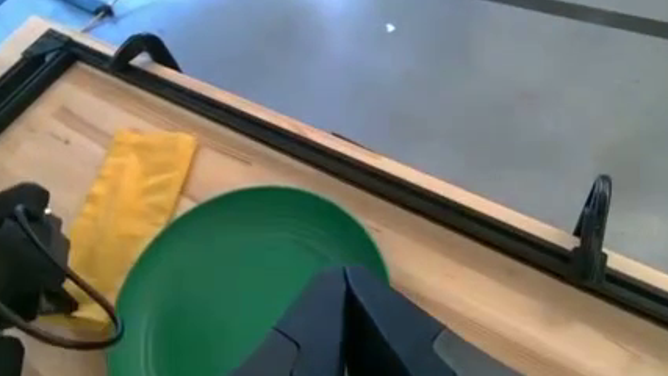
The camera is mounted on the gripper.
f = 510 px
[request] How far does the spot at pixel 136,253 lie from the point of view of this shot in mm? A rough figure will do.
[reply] 532
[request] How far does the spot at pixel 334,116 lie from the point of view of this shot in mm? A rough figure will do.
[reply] 1895
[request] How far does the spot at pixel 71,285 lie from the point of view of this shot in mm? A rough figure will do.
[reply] 491
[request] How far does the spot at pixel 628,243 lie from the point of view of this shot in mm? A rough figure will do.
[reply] 1406
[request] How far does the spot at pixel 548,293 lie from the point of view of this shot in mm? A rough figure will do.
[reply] 438
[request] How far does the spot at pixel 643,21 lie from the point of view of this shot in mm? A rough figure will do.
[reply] 1846
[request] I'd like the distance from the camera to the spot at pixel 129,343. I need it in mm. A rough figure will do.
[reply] 456
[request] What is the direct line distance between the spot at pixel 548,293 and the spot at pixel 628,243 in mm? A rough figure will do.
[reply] 1143
